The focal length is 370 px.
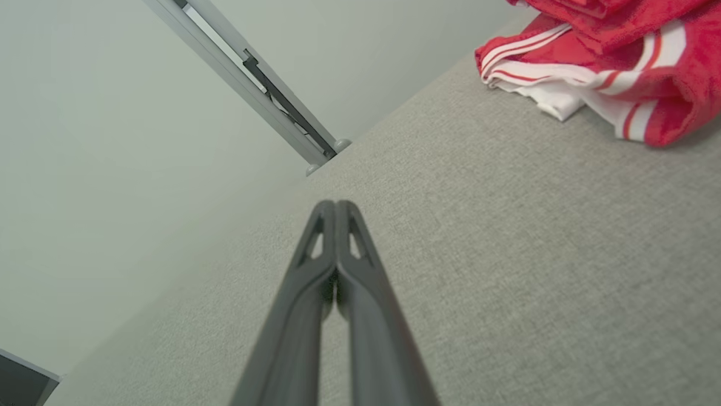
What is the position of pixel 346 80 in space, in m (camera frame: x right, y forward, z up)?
(-0.032, 0.758, 0.255)

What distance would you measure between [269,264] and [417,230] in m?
0.170

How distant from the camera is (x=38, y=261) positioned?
836 mm

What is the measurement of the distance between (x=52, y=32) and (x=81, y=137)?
0.201 metres

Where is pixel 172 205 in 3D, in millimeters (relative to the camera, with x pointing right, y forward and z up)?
(-447, 824, -5)

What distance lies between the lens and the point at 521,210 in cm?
21.2

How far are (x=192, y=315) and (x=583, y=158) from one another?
1.270 feet

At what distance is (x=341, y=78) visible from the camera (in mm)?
754

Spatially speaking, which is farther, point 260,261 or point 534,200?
point 260,261

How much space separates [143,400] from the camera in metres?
0.322

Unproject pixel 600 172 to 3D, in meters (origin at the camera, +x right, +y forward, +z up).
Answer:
(0.128, 0.199, 0.016)

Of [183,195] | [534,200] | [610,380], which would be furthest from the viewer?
[183,195]

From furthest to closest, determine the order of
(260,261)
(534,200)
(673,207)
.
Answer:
(260,261) > (534,200) > (673,207)

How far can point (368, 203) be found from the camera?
0.315m

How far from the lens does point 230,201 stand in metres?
0.842

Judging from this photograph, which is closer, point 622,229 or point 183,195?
point 622,229

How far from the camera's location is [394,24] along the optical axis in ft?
2.353

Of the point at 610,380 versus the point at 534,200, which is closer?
the point at 610,380

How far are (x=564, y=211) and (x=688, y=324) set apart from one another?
0.075 m

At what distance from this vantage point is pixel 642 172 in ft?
0.607

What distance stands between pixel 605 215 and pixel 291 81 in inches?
26.42

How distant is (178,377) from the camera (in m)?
0.310

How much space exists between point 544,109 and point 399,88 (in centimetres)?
56.3
